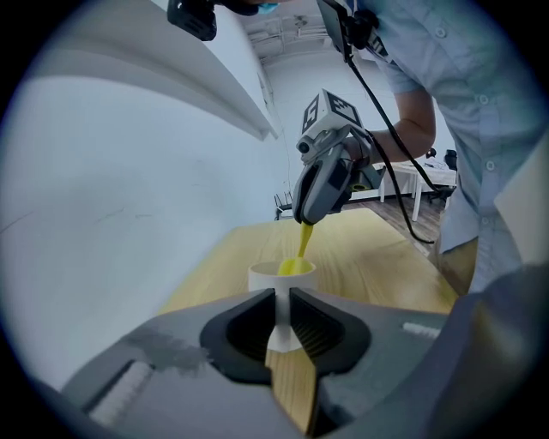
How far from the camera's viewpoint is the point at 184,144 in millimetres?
362

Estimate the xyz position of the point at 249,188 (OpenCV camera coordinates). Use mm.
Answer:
(-198, -242, 919)

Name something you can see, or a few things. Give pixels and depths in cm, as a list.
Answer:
- cup (279, 279): 10.5 cm

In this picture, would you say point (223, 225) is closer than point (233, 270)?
No

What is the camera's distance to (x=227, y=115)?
2.171 feet

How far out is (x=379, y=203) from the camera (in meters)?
1.916

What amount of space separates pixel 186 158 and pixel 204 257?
35.5 centimetres

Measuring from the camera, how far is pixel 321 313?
62 millimetres

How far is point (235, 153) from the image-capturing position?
0.750 meters

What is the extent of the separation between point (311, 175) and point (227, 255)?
1.107 ft

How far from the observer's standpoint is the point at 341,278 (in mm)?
219

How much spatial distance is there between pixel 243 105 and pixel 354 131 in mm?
996

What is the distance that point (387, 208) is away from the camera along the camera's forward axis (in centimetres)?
168.6

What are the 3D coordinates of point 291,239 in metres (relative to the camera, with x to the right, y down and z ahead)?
(0.046, 0.057, 0.394)

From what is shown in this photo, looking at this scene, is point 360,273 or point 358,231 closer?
point 360,273

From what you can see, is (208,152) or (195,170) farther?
(208,152)

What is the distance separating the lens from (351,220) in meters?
0.404
